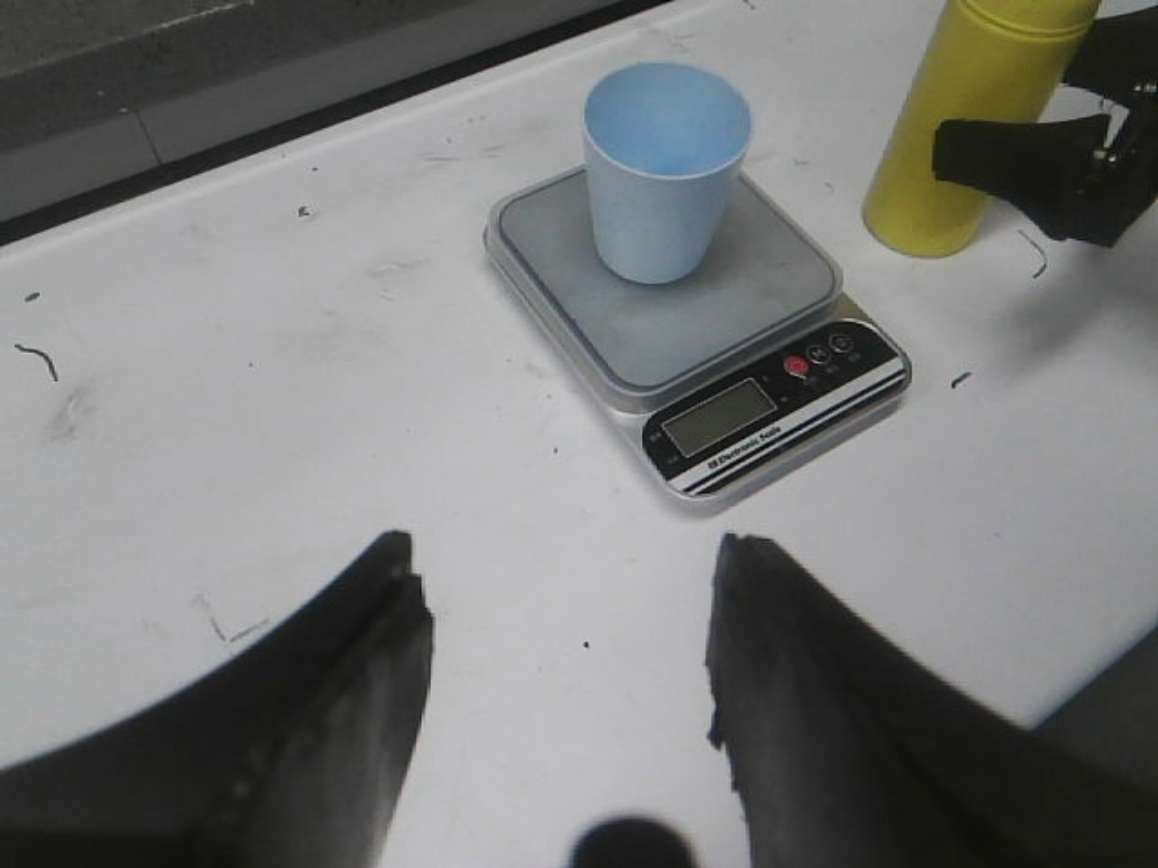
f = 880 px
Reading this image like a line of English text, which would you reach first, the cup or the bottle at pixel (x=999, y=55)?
The cup
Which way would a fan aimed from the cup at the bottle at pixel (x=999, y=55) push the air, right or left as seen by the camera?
Right
